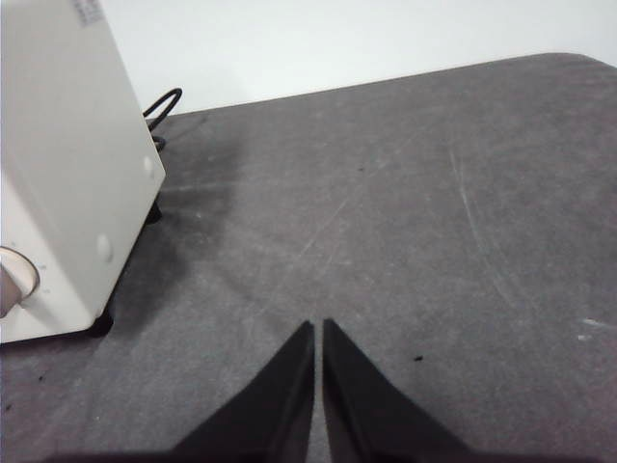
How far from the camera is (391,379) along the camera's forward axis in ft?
0.788

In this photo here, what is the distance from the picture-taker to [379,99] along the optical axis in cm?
61.8

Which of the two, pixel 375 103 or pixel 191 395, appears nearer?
pixel 191 395

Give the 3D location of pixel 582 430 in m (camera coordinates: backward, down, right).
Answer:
(-0.202, 0.093, 0.124)

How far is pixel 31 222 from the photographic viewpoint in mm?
223

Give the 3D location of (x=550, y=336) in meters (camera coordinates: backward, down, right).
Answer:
(-0.248, 0.060, 0.133)

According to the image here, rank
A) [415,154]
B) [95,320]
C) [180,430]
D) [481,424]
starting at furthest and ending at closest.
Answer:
[415,154] → [95,320] → [180,430] → [481,424]

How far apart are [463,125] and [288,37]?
0.986 feet

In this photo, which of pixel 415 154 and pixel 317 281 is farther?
pixel 415 154

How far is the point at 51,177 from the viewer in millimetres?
242

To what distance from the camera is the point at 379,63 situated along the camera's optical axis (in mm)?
671

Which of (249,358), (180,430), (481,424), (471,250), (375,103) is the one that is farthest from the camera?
(375,103)

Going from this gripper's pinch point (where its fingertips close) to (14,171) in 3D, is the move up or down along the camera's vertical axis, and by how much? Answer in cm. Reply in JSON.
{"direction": "up", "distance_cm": 5.9}

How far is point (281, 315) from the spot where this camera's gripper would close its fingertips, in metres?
0.174

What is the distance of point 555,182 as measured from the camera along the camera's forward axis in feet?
1.235

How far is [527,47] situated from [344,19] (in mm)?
285

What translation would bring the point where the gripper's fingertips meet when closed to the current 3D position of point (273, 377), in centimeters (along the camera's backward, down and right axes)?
(3.5, 0.0, -1.0)

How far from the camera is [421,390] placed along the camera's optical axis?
232 mm

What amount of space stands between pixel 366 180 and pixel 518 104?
24.5 centimetres

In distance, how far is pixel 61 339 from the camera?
0.303 metres

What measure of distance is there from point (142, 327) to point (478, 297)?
0.746ft

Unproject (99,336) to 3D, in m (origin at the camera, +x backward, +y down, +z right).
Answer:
(-0.301, 0.073, -0.149)

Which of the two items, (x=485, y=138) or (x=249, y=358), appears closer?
(x=249, y=358)

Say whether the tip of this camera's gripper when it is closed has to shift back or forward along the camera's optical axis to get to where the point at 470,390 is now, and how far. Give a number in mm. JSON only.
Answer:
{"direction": "forward", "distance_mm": 105}

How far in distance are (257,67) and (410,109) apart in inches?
9.81

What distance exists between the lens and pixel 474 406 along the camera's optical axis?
0.220 meters

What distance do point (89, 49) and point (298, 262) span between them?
0.208m
